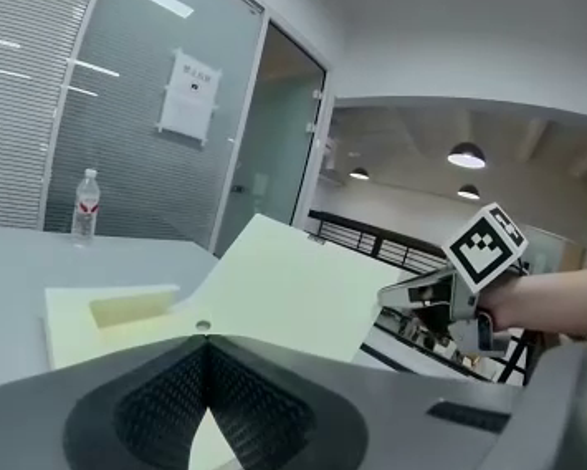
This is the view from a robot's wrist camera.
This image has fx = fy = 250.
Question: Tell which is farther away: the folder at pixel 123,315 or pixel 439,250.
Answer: Pixel 439,250.

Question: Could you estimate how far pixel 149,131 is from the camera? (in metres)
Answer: 1.103 m.

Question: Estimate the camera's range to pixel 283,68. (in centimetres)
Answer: 185.5 cm.

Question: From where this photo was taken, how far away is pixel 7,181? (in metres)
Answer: 0.598 m.

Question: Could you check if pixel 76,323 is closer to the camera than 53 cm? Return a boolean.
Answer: True

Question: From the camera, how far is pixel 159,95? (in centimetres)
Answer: 108.1 cm.

